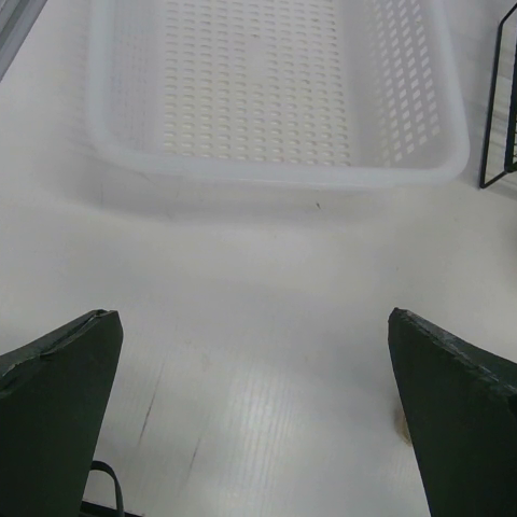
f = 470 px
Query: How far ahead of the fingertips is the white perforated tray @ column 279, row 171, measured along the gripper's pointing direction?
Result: 0.154m.
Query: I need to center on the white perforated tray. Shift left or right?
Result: Right.
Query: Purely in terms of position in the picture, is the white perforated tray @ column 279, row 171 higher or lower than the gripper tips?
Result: Higher.
